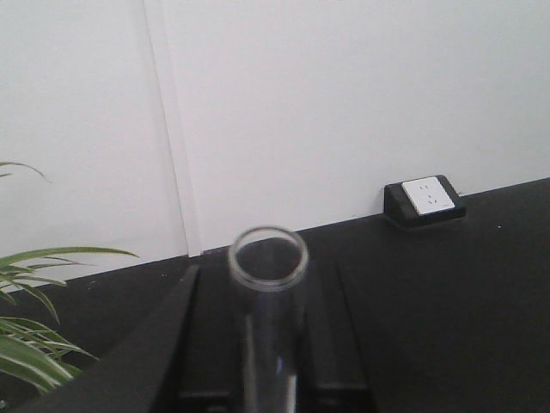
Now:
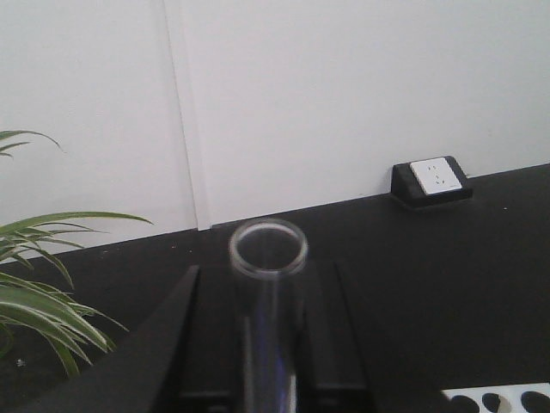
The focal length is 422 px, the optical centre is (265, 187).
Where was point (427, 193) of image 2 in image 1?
[420, 213]
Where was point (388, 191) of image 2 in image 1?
[381, 212]
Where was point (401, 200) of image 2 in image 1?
[394, 220]
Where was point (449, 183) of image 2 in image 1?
[442, 202]
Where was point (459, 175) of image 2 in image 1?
[451, 194]
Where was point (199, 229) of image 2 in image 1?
[190, 255]
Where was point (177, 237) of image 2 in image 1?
[166, 264]
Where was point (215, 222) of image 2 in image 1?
[206, 248]
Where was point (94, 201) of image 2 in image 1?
[80, 230]
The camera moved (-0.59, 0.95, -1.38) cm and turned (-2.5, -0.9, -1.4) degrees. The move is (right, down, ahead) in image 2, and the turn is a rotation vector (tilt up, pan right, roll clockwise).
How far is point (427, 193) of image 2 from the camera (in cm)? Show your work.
In image 1: (420, 213)
Lens distortion: small
With the camera's turn undone = (420, 213) rotated by (2.5, 0.9, 1.4) degrees = (427, 199)
Parallax in y = 199 − 193 = 6 px, too small to triangulate
Estimated depth ≈ 88.5 cm
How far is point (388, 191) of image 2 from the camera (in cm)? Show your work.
In image 1: (381, 212)
Lens distortion: small
With the camera's turn undone = (381, 212) rotated by (2.5, 0.9, 1.4) degrees = (388, 197)
Parallax in y = 197 − 191 = 6 px, too small to triangulate
Estimated depth ≈ 95.8 cm
